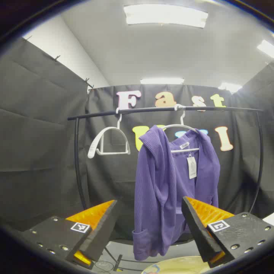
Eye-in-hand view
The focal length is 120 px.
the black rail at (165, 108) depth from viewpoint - 457 millimeters.
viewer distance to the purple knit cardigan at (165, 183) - 309 millimeters.
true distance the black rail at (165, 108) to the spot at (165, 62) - 2295 millimeters.
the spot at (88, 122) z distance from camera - 1193 millimeters.
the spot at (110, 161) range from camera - 1033 millimeters.
